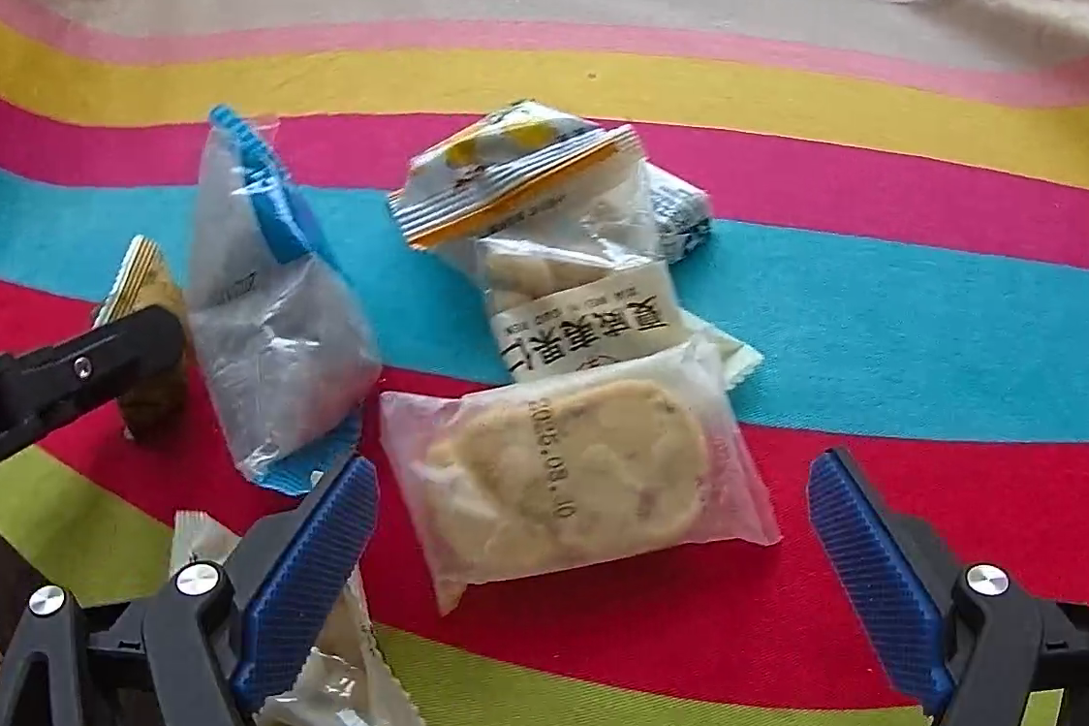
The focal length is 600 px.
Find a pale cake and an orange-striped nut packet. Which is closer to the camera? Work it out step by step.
Pale cake: at (573, 488), depth: about 11.5 cm
Orange-striped nut packet: at (553, 236), depth: about 15.0 cm
Depths: 11.5 < 15.0
Answer: pale cake
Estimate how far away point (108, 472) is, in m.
0.145
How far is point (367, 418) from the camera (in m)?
0.152
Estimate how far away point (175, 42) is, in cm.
27.3
